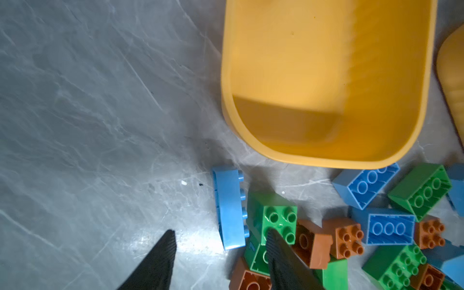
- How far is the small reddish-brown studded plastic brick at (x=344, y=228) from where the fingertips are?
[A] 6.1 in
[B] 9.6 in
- [A] 6.1 in
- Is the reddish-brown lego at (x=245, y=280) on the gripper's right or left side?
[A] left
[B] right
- [B] right
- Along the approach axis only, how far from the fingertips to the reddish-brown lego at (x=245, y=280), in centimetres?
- 2.2 cm
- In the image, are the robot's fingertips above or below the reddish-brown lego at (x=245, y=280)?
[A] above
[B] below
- [A] above
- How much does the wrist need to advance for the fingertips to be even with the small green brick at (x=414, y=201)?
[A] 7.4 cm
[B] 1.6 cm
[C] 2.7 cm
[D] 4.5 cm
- [A] 7.4 cm
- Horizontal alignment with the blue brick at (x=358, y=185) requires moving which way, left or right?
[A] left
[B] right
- [B] right
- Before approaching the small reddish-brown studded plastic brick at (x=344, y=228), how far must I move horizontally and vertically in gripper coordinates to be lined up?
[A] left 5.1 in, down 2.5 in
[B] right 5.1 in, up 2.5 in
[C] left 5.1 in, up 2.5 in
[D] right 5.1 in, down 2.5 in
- [D] right 5.1 in, down 2.5 in
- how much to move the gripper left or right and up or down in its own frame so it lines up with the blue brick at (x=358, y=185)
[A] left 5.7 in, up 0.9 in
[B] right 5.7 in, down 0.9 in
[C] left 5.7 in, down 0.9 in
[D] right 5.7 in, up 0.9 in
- [B] right 5.7 in, down 0.9 in
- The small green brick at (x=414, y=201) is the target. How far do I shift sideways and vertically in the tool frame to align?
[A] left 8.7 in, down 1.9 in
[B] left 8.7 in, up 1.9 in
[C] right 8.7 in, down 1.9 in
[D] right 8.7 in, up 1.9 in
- [C] right 8.7 in, down 1.9 in
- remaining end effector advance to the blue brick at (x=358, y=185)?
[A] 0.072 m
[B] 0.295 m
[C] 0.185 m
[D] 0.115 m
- [A] 0.072 m
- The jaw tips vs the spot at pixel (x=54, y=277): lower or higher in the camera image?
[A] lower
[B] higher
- [B] higher
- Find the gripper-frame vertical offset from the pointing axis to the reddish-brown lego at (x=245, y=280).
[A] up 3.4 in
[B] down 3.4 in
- [B] down 3.4 in
